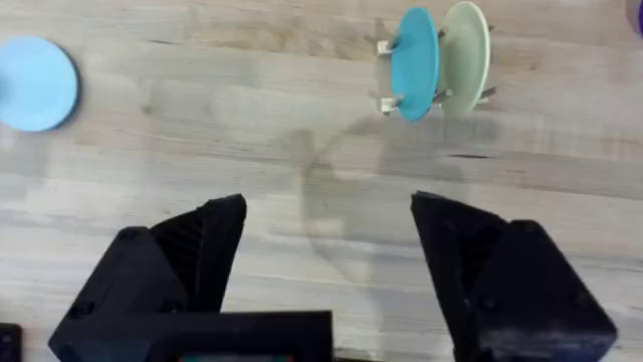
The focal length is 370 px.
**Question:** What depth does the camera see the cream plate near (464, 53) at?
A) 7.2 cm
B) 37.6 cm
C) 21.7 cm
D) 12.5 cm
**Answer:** B) 37.6 cm

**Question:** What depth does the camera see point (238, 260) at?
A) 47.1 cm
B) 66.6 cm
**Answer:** A) 47.1 cm

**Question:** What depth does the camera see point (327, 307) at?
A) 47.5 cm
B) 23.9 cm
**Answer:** A) 47.5 cm

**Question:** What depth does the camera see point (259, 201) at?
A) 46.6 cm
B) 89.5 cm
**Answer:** A) 46.6 cm

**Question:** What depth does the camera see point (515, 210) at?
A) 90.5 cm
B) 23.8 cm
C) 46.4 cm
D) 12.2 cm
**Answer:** C) 46.4 cm

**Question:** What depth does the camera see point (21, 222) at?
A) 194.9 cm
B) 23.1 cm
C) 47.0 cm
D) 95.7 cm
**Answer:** C) 47.0 cm

